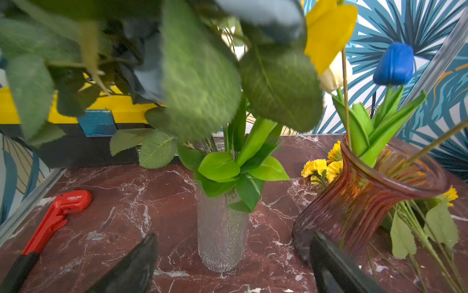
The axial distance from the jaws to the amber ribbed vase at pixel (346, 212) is 3.7 inches.
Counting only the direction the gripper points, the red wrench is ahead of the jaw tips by 7.0 inches.
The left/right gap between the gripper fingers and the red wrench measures 12.5 inches left.
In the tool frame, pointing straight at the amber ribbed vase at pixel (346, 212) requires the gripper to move down.
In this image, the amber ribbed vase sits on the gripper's right.
